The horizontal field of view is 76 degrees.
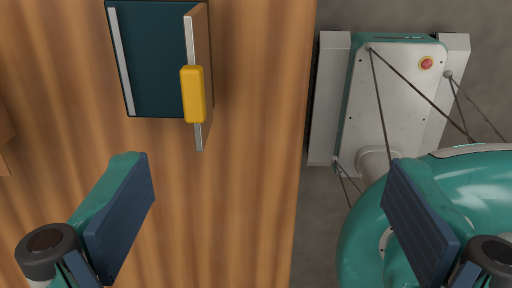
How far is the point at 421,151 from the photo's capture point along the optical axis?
1.28m

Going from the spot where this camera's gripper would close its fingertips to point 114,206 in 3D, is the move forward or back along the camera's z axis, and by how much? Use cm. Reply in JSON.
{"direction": "back", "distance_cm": 3.2}

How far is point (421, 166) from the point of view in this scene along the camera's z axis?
121 millimetres

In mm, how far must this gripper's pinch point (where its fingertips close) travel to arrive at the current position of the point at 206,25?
234

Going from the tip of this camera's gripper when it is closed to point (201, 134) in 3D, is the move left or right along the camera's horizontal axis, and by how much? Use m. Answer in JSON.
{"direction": "left", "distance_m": 0.057}

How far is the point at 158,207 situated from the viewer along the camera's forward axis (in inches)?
20.45

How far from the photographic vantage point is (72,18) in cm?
37.5

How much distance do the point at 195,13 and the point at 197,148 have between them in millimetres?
123

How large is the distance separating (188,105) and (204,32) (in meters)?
0.08

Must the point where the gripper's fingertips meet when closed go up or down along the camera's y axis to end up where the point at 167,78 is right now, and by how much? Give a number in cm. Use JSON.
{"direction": "up", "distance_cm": 8.7}

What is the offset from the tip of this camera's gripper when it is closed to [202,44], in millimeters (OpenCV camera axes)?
(-55, -107, 168)

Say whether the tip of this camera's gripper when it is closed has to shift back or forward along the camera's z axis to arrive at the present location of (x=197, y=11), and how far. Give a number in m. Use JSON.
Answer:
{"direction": "forward", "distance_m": 0.144}

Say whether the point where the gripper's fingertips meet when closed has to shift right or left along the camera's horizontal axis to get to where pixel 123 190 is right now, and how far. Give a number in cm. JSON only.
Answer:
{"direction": "left", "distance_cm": 5.0}

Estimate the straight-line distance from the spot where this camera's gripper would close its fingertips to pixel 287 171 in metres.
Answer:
0.34

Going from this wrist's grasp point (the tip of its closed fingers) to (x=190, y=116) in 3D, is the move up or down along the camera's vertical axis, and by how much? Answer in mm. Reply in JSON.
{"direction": "up", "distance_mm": 38}

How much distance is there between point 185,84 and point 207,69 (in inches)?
2.75

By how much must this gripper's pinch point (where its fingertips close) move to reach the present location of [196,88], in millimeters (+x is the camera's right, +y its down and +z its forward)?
(-54, -60, 136)

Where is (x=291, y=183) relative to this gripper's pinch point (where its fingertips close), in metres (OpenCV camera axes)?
(0.048, 0.045, 0.353)

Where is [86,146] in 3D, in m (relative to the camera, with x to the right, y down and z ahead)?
(-0.241, 0.004, 0.464)

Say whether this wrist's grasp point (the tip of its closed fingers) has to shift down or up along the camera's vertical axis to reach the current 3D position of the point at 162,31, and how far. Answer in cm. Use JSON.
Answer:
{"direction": "up", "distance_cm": 13.0}
